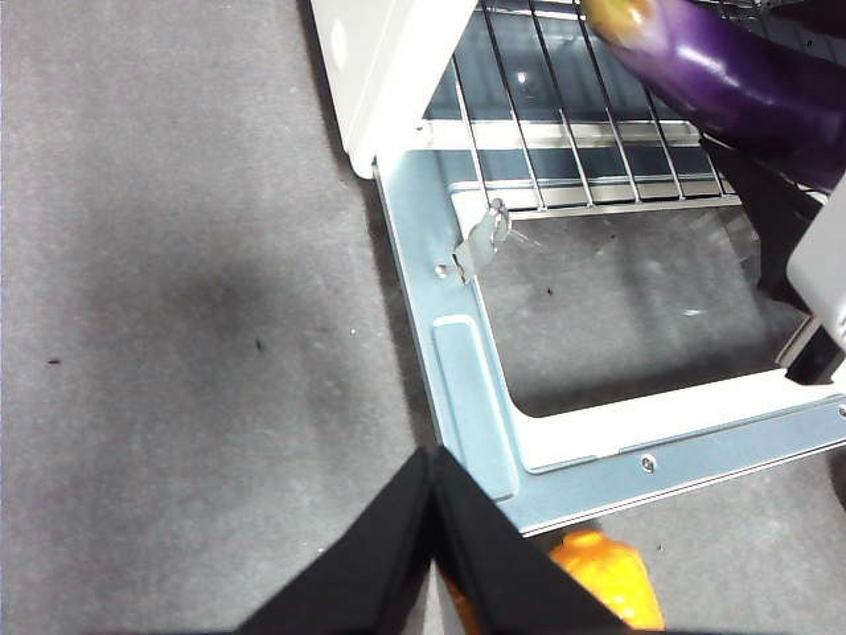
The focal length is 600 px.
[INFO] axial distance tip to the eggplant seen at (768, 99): 0.12 metres
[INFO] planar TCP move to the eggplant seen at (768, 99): 0.12 metres right, then 0.07 metres up
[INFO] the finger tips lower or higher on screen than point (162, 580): higher
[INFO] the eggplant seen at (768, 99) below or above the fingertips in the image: above
